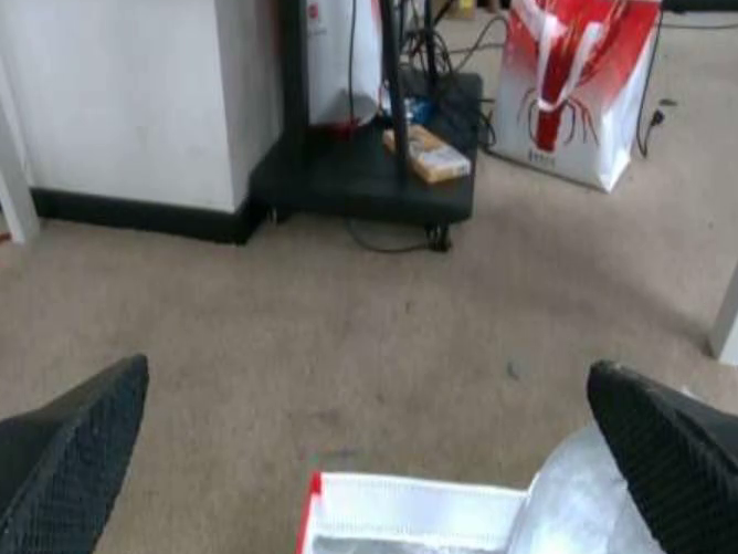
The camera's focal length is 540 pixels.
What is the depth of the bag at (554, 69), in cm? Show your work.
Physical span ≈ 28.6 cm
Endpoints: (503, 59), (643, 87)
Span in the image = √((643 - 503)² + (87 - 59)²) = 143 px
Distance from the camera = focal length · physical span / span in the image = 540 · 28.6 / 143 = 108.0 cm
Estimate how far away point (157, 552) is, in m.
0.57
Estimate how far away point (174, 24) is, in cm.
86.2
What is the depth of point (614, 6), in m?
1.02
